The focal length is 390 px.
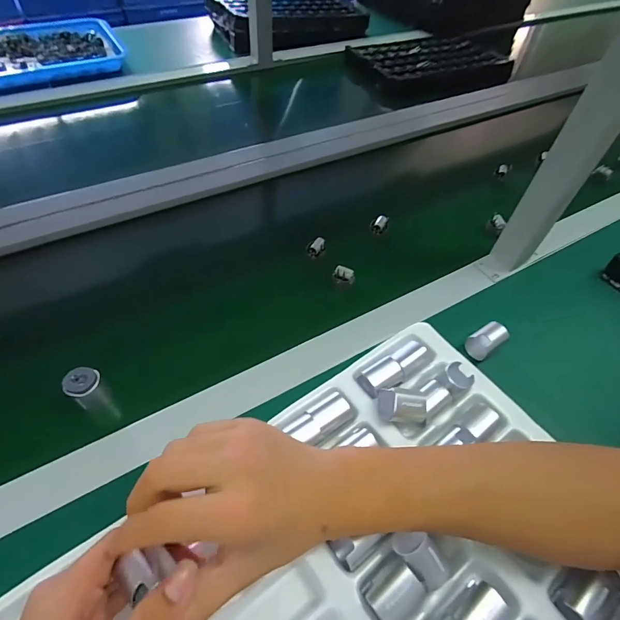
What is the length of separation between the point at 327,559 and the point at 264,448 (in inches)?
4.48

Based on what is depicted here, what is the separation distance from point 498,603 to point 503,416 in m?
0.150

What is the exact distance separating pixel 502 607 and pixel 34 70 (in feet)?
3.511

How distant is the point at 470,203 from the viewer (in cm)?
66.6

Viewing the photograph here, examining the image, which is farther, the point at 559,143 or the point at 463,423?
the point at 559,143

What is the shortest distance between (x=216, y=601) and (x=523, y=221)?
0.479 m

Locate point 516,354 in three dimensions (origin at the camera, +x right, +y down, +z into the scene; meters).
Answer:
(0.275, 0.059, 0.514)

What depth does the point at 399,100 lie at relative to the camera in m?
0.861

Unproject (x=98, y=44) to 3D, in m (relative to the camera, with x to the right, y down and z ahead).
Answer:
(-0.460, -0.577, 0.838)

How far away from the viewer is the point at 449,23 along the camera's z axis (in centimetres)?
113.3

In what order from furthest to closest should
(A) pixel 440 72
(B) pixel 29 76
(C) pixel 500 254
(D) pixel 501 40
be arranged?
(D) pixel 501 40, (A) pixel 440 72, (B) pixel 29 76, (C) pixel 500 254

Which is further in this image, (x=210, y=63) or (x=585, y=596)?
(x=210, y=63)

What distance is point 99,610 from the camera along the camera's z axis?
244 millimetres

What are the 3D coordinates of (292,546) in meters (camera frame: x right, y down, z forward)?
(-0.011, 0.148, 0.241)

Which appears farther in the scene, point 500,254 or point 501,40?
point 501,40

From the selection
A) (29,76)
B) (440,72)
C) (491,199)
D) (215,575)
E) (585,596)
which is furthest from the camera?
(440,72)

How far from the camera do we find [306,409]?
35.2 centimetres

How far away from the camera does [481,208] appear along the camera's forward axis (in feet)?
2.104

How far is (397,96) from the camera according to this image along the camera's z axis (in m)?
0.856

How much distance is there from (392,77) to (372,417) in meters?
0.784

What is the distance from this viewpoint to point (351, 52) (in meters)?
0.889

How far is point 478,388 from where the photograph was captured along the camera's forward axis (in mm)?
382

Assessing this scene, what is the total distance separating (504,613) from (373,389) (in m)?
0.184
